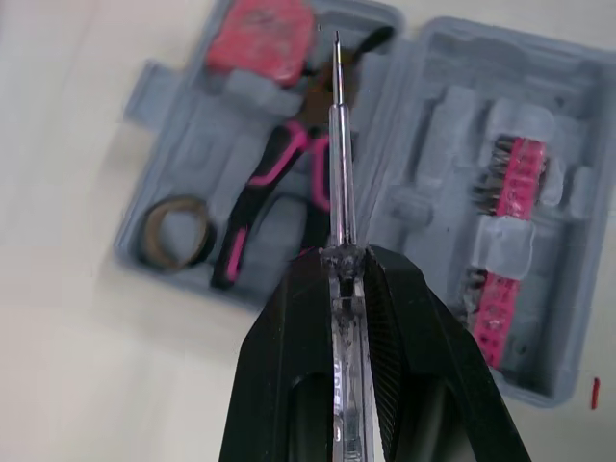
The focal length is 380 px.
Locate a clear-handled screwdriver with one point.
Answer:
(339,164)

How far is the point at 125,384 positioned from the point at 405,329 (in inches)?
8.00

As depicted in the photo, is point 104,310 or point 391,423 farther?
point 104,310

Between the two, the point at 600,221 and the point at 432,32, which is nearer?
the point at 600,221

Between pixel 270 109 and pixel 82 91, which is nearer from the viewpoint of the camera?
pixel 270 109

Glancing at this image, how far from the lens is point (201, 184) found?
22.2 centimetres

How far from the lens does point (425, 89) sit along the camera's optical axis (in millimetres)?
219

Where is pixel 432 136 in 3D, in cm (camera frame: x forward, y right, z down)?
(21.2, 6.8, -5.3)

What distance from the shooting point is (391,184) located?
0.208 metres

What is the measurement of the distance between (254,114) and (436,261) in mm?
134

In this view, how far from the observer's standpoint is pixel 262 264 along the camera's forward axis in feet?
0.690

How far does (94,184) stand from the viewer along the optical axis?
0.767 ft

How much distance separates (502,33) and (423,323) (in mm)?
218

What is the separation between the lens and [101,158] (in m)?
0.237

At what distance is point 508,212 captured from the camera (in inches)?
7.90

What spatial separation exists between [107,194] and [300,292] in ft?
0.669

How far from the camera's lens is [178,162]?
0.224 metres

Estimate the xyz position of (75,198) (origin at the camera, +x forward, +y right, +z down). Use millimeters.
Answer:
(233, -147, -19)
